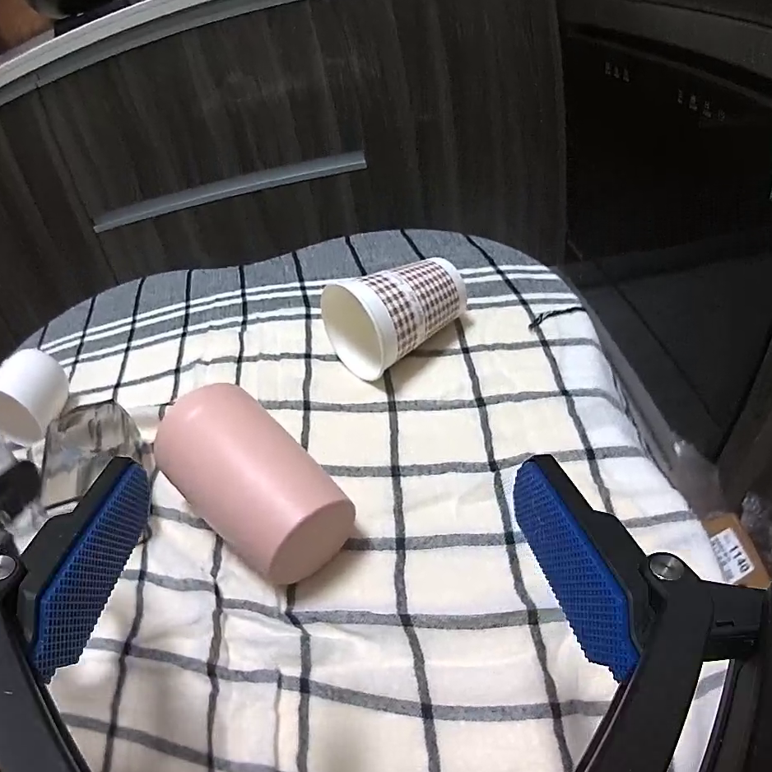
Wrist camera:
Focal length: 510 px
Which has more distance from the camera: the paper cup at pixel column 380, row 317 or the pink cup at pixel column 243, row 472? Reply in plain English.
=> Given the pink cup at pixel column 243, row 472 and the paper cup at pixel column 380, row 317, the farther one from the lens is the paper cup.
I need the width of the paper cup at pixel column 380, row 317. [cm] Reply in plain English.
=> The breadth of the paper cup at pixel column 380, row 317 is about 5.8 centimetres.
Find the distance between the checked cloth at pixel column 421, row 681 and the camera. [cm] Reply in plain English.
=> The camera sees the checked cloth at pixel column 421, row 681 at a depth of 19.0 centimetres.
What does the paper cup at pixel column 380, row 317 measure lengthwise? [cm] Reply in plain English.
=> The longest visible dimension of the paper cup at pixel column 380, row 317 is 10.8 centimetres.
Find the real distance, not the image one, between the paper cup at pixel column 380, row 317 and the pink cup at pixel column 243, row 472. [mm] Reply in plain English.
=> The estimated distance from the pink cup at pixel column 243, row 472 to the paper cup at pixel column 380, row 317 is 137 millimetres.
